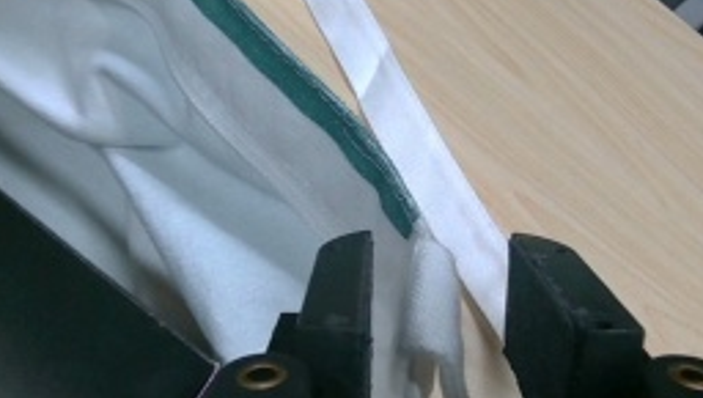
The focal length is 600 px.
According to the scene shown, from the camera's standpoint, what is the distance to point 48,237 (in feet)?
0.504

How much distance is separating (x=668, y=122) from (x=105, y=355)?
27.6cm

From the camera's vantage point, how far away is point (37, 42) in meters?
0.196

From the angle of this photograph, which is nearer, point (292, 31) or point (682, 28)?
point (292, 31)

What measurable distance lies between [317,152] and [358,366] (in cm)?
7.6

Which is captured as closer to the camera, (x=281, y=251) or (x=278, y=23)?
(x=281, y=251)

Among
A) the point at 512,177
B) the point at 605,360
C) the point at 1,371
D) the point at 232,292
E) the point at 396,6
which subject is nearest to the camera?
the point at 605,360

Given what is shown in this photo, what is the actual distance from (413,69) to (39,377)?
7.89 inches

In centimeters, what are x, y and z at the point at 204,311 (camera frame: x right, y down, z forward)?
(-4.0, 3.1, 16.4)

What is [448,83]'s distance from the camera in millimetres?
280

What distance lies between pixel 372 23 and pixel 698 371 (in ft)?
0.767

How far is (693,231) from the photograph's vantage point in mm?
265

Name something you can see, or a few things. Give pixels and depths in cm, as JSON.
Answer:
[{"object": "teal hem", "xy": [358, 146], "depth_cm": 12.3}]

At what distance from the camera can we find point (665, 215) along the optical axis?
266mm

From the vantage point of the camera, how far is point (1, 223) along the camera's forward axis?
15.3cm

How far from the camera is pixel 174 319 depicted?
200mm

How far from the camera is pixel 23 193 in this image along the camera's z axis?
0.220 meters

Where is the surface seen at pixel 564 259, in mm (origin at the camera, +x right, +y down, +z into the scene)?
(34, 10, 92)
